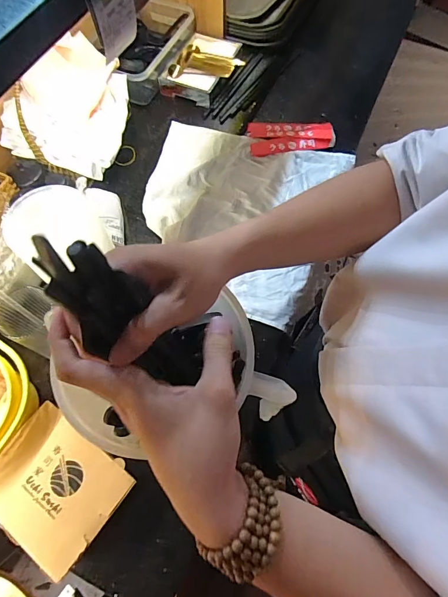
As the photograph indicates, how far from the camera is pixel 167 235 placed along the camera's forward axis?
1.948ft

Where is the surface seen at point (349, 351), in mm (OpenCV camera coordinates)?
(115, 47, 329)

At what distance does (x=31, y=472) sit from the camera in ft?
1.458

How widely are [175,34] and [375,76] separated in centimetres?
46.6

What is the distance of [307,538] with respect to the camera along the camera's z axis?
0.261 meters

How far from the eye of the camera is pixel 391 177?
33.3cm

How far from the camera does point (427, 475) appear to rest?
0.768ft

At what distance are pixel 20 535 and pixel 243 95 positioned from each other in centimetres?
83.3

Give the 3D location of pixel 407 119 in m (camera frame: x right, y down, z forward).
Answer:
(0.970, -0.951, 1.846)

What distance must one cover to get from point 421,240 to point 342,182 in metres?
0.109

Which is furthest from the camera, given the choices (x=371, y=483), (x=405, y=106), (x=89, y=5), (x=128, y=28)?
(x=405, y=106)

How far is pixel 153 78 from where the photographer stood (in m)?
0.761

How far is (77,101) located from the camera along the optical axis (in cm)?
63.2

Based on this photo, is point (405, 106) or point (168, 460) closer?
point (168, 460)

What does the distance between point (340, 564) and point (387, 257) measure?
0.748 ft

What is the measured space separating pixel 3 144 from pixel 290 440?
0.658 m

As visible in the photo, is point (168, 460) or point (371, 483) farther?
point (371, 483)

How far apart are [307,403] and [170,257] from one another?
0.240 m

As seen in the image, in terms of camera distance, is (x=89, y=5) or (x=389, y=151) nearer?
(x=389, y=151)

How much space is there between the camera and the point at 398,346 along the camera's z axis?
0.935ft

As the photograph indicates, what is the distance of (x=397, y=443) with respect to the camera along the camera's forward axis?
0.260m

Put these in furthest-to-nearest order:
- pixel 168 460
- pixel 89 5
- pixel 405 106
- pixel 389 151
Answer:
1. pixel 405 106
2. pixel 89 5
3. pixel 389 151
4. pixel 168 460

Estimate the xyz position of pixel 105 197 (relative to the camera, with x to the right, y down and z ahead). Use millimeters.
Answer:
(-204, -176, 611)
